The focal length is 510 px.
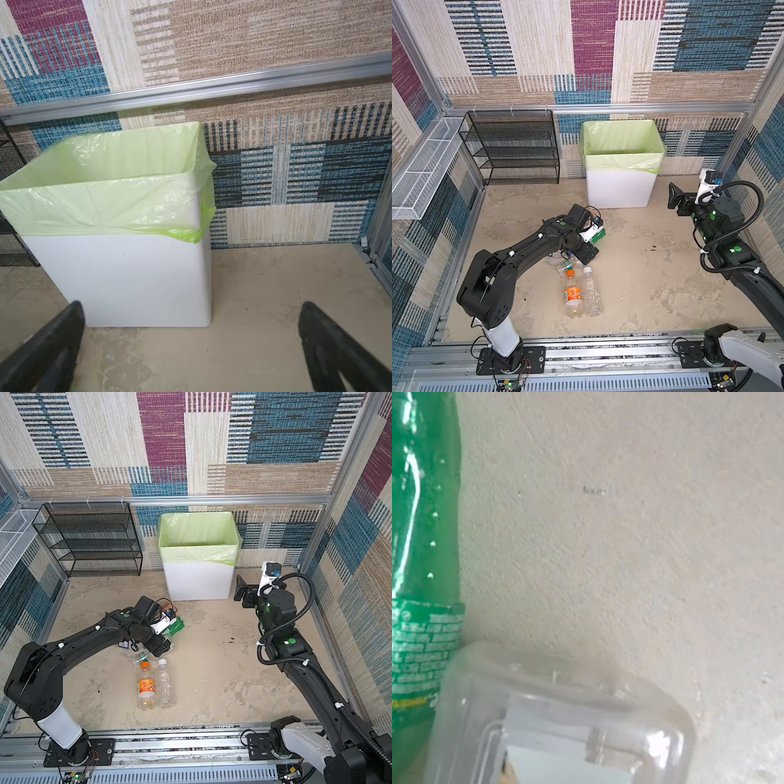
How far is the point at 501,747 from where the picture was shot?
0.10m

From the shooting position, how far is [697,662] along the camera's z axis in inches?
6.56

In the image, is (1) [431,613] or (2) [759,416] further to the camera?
(2) [759,416]

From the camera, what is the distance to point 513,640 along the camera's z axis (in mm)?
160

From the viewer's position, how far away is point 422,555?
118 millimetres

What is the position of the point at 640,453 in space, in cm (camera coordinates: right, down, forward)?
(1.5, -3.9, 16.8)

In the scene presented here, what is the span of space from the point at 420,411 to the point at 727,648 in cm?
11.2

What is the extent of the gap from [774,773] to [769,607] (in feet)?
0.16

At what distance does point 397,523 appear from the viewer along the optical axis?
0.11m

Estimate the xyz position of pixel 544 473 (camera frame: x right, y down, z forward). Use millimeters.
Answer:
(-15, -33, 164)

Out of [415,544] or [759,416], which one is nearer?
[415,544]

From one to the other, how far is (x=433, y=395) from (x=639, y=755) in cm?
8.9

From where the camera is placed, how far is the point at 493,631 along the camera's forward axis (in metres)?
0.16

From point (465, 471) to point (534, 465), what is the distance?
0.071 ft

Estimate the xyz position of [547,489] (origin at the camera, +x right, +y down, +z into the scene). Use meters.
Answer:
(-0.014, -0.029, 0.164)

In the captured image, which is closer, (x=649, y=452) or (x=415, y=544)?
(x=415, y=544)

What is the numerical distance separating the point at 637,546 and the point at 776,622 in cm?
4.9

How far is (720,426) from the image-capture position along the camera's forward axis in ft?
0.56

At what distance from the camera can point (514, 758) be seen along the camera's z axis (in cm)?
9.8

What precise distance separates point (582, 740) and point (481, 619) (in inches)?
2.74

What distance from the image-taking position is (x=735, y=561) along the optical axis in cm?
17.0
